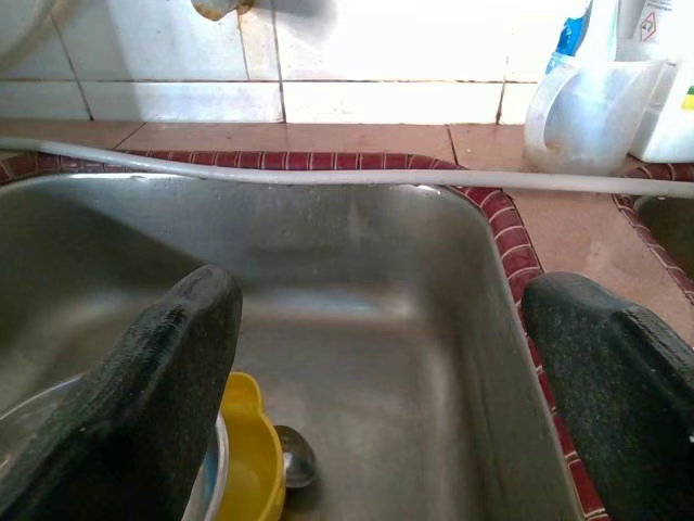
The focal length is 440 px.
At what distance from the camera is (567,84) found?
27.5 centimetres

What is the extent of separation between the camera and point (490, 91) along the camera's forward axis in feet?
1.263

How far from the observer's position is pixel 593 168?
0.299m

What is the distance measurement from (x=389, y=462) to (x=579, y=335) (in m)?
0.273

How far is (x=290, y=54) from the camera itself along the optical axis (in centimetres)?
37.9

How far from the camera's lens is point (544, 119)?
29.1 cm

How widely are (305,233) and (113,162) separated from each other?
0.167 m

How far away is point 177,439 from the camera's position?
68mm

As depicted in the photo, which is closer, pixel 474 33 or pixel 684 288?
pixel 684 288

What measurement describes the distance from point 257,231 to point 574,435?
1.072ft

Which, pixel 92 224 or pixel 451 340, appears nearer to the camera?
pixel 451 340

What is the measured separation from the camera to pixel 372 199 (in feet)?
1.131

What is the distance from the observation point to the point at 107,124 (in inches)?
16.54

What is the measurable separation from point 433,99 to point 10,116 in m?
0.414

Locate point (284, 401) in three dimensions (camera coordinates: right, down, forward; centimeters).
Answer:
(-5.0, 12.0, 35.7)

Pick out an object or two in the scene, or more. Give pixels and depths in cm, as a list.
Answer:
- yellow cup (252, 457): 25.9 cm

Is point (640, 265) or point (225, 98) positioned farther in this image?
point (225, 98)

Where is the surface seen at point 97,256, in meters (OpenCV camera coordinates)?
(-0.229, 0.002, 0.399)
